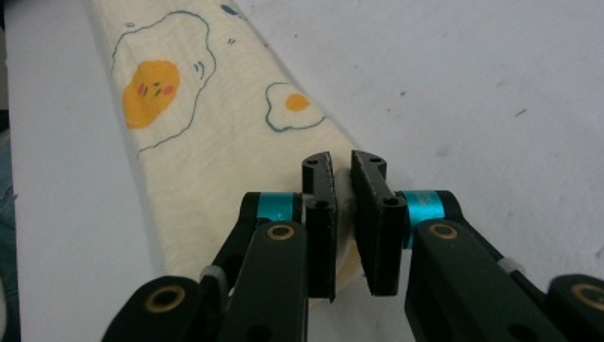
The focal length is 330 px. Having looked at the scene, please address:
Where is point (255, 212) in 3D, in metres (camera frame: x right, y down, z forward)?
(-0.012, 0.010, 0.082)

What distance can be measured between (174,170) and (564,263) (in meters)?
0.142

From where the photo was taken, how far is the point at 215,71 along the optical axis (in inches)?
6.30

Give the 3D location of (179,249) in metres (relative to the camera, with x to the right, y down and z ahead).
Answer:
(-0.043, 0.027, 0.114)

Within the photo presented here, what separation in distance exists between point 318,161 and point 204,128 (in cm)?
6.8

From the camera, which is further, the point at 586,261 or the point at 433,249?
the point at 586,261

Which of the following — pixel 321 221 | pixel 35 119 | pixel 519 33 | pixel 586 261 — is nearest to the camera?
pixel 321 221

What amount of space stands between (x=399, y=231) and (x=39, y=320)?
16.2 cm

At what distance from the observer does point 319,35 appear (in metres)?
0.164

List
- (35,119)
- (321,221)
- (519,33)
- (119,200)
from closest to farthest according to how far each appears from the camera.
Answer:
(321,221)
(519,33)
(119,200)
(35,119)

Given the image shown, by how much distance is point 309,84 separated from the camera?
0.153 m

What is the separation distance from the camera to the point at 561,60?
0.121 meters

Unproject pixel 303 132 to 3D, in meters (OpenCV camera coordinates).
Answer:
(0.001, -0.014, 0.119)

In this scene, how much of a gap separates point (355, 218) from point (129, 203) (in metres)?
0.115

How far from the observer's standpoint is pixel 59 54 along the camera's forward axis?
0.234 metres

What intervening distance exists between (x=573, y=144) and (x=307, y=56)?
114mm

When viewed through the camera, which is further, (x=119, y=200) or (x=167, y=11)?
(x=167, y=11)

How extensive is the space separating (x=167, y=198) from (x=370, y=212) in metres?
0.088

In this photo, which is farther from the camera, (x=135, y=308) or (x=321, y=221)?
(x=321, y=221)

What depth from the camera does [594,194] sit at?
3.94 inches

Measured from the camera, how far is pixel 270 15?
0.597 feet

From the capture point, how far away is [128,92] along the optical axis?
17.6 cm

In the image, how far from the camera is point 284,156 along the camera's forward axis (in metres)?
0.115
